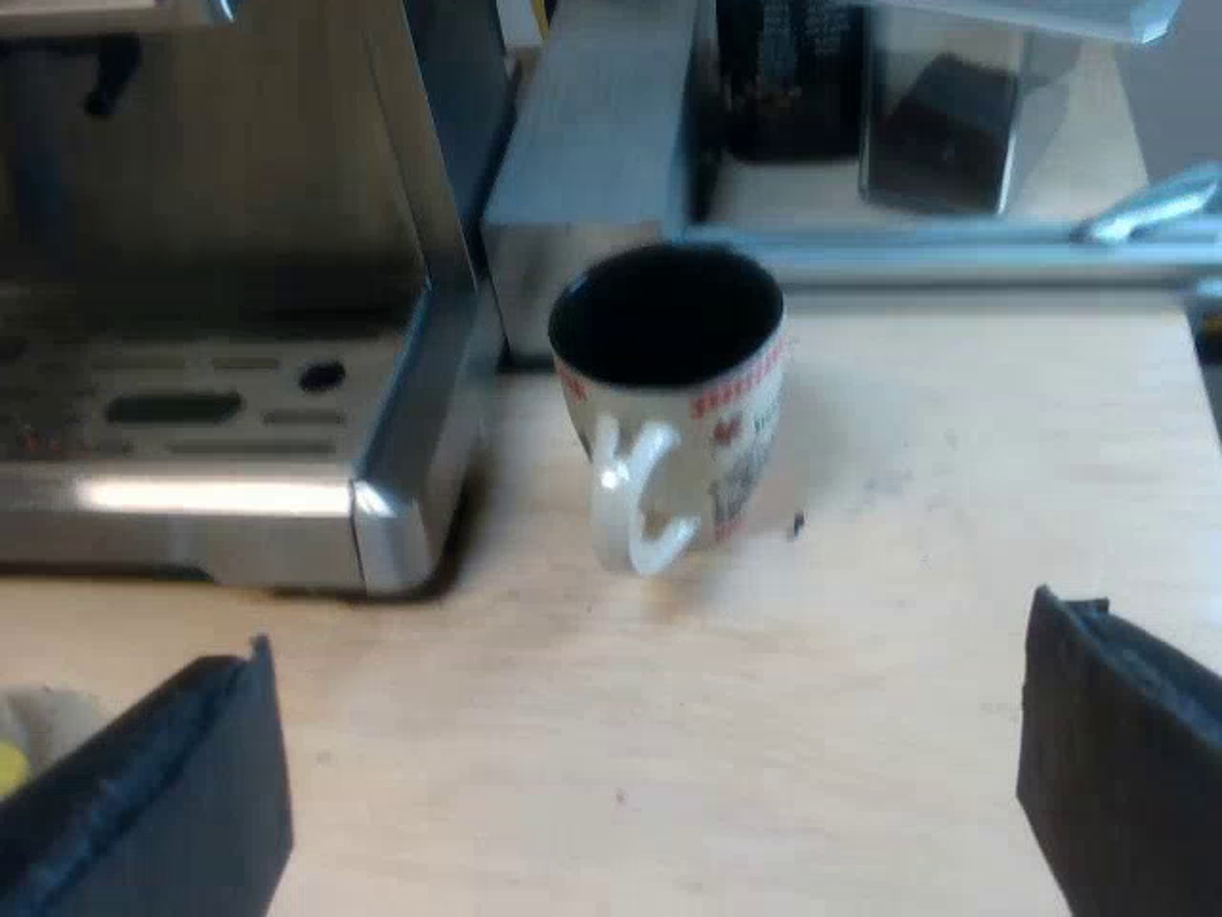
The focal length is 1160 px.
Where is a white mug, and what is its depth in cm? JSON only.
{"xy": [673, 402], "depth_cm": 37.5}
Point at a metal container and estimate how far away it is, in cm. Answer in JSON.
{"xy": [936, 115], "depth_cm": 57.4}
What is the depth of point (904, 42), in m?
0.568
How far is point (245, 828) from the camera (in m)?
0.100
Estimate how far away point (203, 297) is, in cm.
51.0
